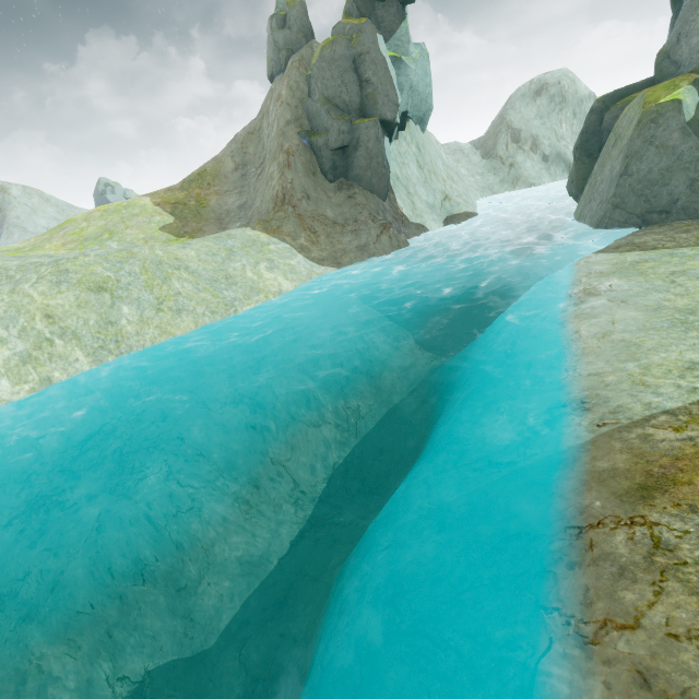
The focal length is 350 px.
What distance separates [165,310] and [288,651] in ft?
44.8

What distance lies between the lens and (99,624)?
929 centimetres

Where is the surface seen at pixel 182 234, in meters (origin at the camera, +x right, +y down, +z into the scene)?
(-12.03, -8.32, 25.25)

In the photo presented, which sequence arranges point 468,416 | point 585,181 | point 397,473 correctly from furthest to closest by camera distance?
1. point 585,181
2. point 397,473
3. point 468,416

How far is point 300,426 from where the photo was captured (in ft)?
48.7

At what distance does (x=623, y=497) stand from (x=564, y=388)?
9.94 feet

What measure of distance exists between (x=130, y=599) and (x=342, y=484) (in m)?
7.66

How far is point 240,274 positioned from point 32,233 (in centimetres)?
4889

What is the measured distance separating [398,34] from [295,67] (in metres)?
7.94

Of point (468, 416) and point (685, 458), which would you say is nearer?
point (685, 458)

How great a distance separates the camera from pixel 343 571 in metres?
8.26

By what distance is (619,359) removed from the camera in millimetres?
7125

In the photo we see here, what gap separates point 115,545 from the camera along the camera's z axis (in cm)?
977

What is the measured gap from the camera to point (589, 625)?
11.6 ft

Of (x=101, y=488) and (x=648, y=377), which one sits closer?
(x=648, y=377)

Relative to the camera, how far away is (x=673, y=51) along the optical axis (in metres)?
16.2

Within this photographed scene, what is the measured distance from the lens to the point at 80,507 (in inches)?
402

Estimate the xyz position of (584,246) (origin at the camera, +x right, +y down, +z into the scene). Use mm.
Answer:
(12669, -5556, 18812)

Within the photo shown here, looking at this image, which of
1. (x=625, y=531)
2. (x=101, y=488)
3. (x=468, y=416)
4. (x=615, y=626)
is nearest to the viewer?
(x=615, y=626)

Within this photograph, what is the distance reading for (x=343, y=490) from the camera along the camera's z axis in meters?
14.3

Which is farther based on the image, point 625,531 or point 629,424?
point 629,424

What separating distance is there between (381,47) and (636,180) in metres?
19.6

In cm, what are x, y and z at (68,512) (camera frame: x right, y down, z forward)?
(-815, 473, 1013)
